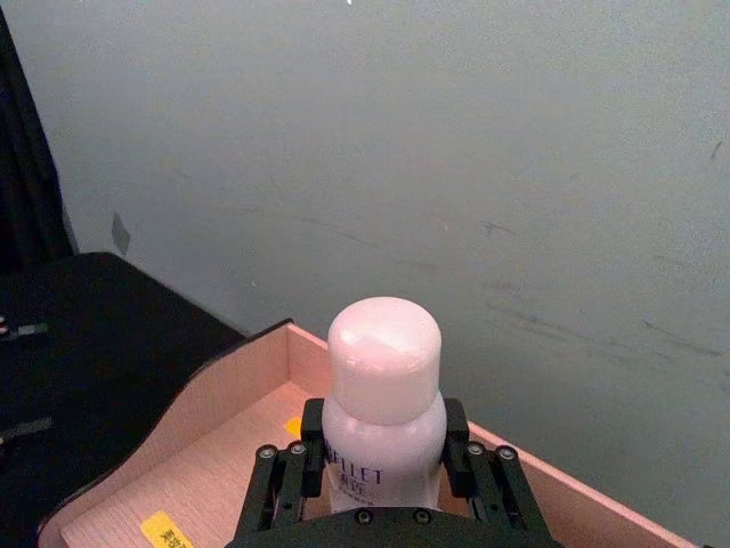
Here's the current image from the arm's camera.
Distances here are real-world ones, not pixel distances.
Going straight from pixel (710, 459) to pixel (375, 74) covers 13 in.
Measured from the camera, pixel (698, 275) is 9 in away.
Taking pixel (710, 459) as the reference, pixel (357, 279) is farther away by 6 in.
